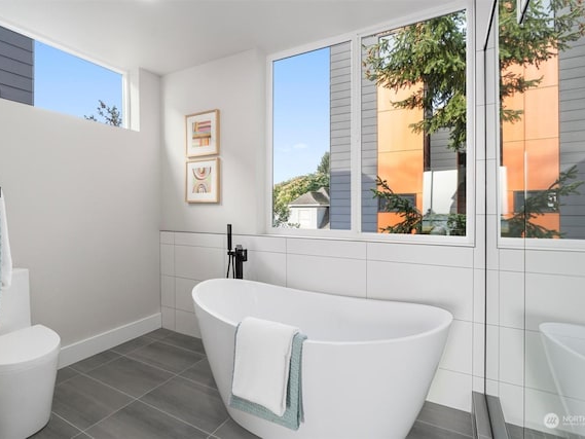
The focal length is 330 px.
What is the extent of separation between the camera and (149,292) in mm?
3132

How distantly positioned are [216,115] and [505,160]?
88.2 inches

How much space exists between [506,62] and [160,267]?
10.2 feet

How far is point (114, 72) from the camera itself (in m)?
3.00

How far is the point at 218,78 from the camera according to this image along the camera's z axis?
2.90 metres

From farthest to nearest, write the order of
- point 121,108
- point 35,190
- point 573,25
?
point 121,108, point 35,190, point 573,25

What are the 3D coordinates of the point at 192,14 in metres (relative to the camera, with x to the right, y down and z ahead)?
(-0.69, -1.41, 2.25)

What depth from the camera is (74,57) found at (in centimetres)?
270

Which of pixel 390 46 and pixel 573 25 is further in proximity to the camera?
pixel 390 46

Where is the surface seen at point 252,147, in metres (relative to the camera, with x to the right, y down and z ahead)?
(-0.34, -0.60, 2.74)

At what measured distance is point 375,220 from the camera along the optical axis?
7.97ft

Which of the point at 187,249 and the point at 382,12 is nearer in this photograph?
the point at 382,12

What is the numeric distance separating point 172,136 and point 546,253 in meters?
3.06

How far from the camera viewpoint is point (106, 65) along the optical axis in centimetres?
291

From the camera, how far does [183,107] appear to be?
309 cm

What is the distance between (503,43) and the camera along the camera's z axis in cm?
153

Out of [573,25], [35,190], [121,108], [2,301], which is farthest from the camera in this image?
[121,108]

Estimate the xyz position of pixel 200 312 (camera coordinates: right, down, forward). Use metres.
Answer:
(-0.52, 0.52, 1.84)

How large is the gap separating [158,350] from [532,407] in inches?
101

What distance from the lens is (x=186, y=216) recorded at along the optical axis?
3.10m

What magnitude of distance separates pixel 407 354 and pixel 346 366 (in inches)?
10.7

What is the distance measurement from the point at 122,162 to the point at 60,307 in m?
1.26

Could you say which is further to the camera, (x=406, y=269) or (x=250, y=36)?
(x=250, y=36)
